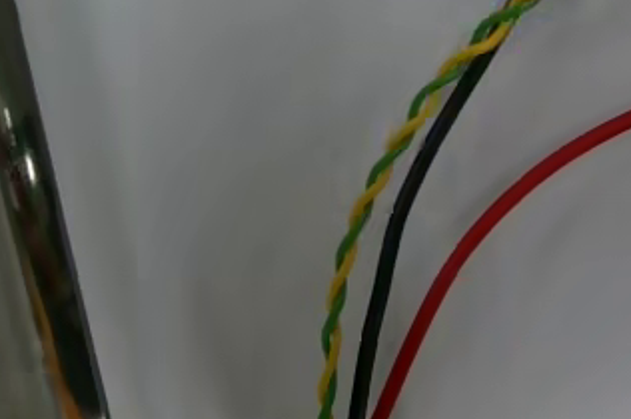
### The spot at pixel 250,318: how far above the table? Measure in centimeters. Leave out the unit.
0.0

